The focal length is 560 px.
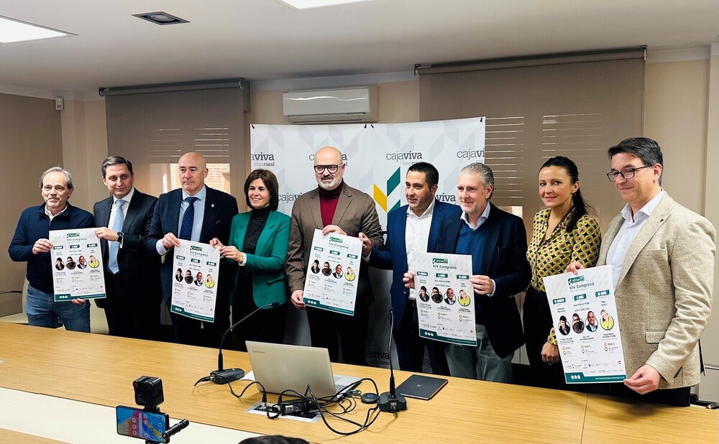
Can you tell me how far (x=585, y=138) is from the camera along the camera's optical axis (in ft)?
14.2

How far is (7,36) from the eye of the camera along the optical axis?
3.69 meters

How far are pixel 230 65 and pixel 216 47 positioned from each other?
71 centimetres

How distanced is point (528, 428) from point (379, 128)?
300 centimetres

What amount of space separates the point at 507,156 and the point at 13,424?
149 inches

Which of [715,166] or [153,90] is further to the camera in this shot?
[153,90]

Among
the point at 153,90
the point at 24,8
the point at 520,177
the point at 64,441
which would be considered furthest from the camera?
the point at 153,90

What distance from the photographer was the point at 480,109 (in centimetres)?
464

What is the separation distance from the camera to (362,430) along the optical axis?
6.58ft

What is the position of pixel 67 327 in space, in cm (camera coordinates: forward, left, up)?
(404, 211, -76)

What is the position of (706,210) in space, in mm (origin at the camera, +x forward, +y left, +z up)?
(4082, -2534, 87)

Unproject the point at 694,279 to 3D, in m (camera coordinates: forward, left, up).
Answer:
(2.10, -1.26, -0.22)

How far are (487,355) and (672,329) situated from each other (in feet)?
3.84

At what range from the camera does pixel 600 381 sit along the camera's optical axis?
2156 millimetres

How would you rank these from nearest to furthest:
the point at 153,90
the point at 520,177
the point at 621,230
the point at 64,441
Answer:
1. the point at 64,441
2. the point at 621,230
3. the point at 520,177
4. the point at 153,90

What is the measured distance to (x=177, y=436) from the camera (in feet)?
6.55

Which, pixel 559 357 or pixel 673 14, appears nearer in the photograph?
pixel 559 357

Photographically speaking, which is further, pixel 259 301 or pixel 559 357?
pixel 259 301

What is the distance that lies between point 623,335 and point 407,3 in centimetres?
196

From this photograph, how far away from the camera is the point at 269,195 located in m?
3.97

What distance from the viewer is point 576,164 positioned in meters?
4.39

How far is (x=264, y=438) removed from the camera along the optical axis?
39.3 inches

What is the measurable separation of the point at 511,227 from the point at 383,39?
5.19 feet
